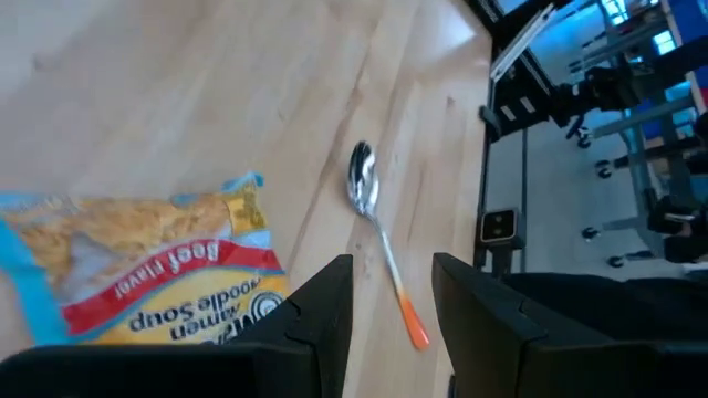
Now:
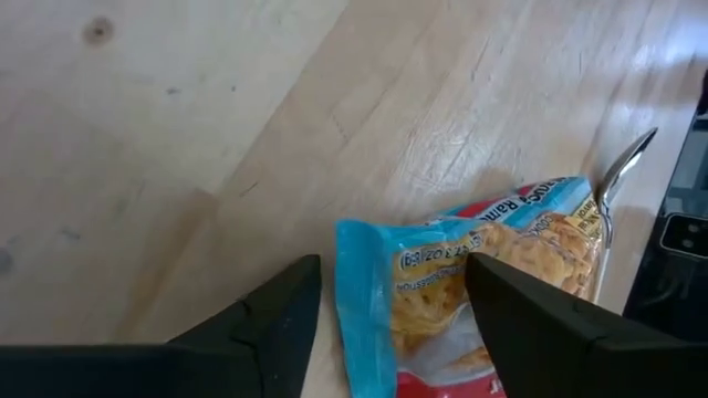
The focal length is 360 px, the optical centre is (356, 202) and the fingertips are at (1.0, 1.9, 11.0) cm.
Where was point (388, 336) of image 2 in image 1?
[40, 271]
